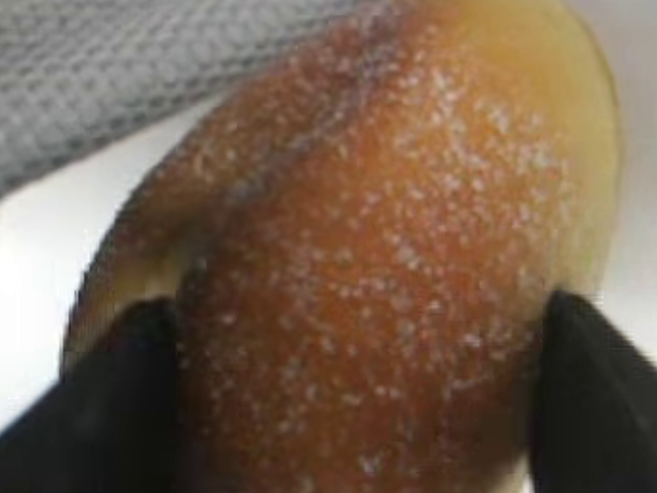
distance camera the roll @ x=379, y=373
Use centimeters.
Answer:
10.2 cm
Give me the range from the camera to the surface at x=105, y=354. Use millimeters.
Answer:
102 mm
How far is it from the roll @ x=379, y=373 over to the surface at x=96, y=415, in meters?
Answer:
0.029 m
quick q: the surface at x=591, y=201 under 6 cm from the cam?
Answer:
Nope
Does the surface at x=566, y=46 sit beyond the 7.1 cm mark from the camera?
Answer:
Yep
